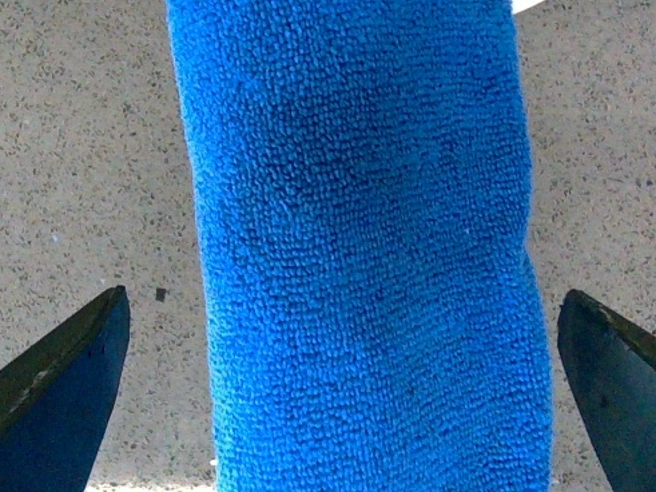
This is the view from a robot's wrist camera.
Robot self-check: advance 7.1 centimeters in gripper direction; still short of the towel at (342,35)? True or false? False.
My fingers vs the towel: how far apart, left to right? 0.3 centimeters right, approximately.
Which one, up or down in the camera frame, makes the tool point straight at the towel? Needs to go up.
